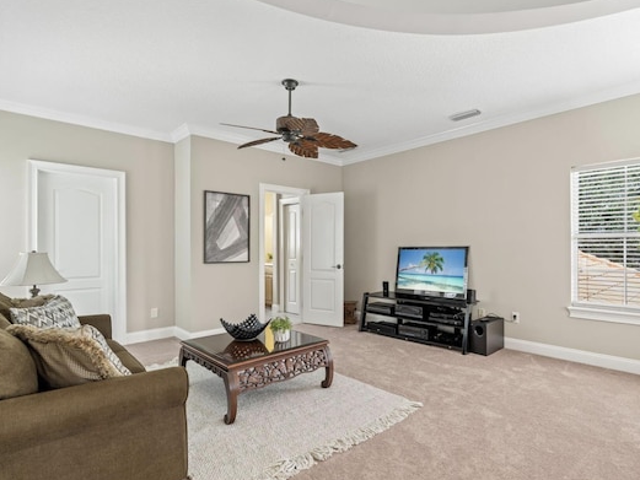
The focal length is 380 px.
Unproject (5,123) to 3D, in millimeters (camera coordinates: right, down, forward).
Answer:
(-3229, -1206, 4147)

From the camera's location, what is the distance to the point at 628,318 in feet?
11.2

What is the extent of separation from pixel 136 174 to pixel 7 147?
4.04 feet

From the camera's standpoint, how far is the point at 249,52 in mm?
2966

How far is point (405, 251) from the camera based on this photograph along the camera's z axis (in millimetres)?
5319

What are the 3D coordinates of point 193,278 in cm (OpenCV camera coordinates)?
(-157, 48, 487)

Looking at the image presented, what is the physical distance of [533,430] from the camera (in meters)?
2.41

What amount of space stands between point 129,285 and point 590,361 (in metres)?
5.27

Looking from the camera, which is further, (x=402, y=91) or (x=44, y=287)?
(x=44, y=287)

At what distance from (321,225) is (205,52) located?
3.32 metres

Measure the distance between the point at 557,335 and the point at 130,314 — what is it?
4.98 meters

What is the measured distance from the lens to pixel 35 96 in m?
3.99

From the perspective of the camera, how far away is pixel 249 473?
6.73ft

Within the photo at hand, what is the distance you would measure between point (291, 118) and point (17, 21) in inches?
74.7

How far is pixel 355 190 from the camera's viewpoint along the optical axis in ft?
20.6

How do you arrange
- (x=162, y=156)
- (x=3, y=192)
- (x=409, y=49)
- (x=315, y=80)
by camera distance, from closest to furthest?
(x=409, y=49) → (x=315, y=80) → (x=3, y=192) → (x=162, y=156)

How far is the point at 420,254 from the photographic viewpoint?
16.7ft

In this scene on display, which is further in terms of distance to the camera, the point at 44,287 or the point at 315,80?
the point at 44,287

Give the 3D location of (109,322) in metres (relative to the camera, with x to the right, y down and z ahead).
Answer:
(-1.79, 0.71, 3.39)

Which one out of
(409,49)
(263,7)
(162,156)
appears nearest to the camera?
(263,7)

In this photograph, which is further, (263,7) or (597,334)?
(597,334)

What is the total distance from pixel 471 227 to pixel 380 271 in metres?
1.64

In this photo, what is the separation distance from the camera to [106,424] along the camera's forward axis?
1602 millimetres
